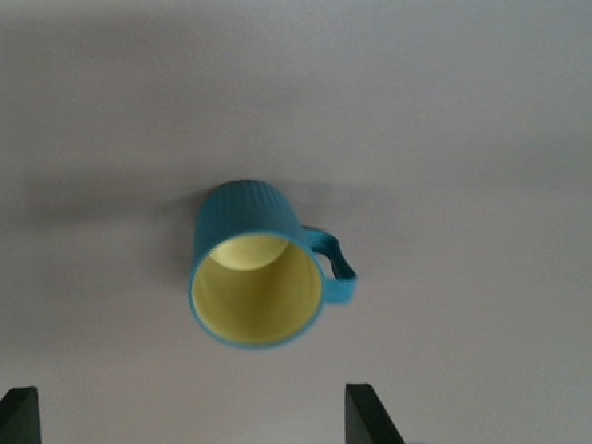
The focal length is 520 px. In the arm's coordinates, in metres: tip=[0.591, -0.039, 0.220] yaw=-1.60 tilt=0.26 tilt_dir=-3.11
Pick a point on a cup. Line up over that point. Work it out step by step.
Cup: pixel (255, 281)
Where the gripper would land: (202, 169)
Offset right in the image ~ 0.037 m
Offset up in the image ~ -0.083 m
Image right, in the arm's axes = (cos(yaw), sin(yaw)) = (cos(-1.60), sin(-1.60)) = (-0.029, -1.000)
Image up, in the arm's axes = (-sin(yaw), cos(yaw)) = (1.000, -0.029)
Move = offset right * image right + offset up * image up = 0.037 * (-0.029, -1.000) + (-0.083) * (1.000, -0.029) = (-0.084, -0.035) m
Target = tip + move = (0.591, -0.039) + (-0.084, -0.035) = (0.507, -0.074) m
Length of the move = sqrt((-0.084)**2 + (-0.035)**2) = 0.091 m
Lined up to begin with (within 0.02 m)? 0.091 >= 0.02, so no
